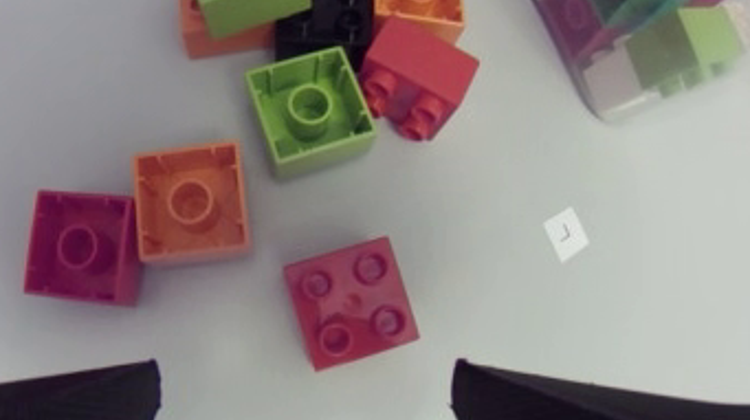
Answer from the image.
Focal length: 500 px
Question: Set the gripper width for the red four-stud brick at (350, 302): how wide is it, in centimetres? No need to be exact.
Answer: About 3 cm, judging by the image.

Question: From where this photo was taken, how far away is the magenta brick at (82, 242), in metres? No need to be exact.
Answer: I'd estimate 0.14 m.

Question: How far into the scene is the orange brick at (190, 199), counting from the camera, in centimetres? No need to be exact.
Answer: Depth: 15 cm.

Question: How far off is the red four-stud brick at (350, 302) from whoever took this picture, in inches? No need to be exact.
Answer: Approximately 6 in.

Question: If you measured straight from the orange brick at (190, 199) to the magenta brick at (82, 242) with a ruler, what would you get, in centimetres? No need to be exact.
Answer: Best guess: 4 cm.

